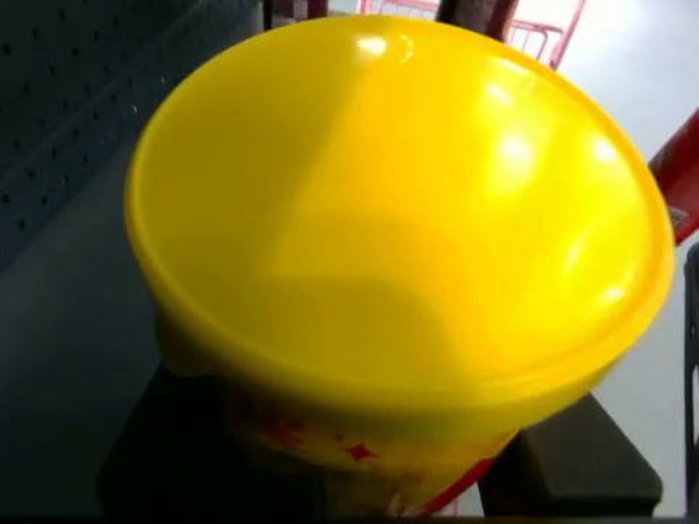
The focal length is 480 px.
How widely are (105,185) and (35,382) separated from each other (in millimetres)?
176

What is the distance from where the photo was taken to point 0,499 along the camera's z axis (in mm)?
220

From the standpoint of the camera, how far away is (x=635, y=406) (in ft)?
1.298

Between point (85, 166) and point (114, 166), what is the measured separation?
0.026m

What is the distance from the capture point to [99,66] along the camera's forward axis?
359 millimetres

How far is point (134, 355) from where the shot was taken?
10.90 inches

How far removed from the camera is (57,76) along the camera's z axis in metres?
0.323

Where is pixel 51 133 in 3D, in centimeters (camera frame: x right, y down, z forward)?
(-21.7, -9.4, 33.1)

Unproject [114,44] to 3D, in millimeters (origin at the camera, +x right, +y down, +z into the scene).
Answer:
(-188, -174, 368)

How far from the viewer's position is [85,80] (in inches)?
13.77

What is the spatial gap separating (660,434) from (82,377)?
1.415 feet

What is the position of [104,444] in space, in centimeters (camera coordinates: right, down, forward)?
(-13.1, 9.8, 24.3)

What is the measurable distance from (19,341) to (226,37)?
1.293ft

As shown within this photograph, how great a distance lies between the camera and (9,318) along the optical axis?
0.287 metres

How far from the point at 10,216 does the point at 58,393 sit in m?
0.136

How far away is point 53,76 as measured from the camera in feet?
1.049

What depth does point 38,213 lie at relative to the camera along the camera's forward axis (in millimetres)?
332

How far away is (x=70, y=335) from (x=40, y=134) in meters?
0.149
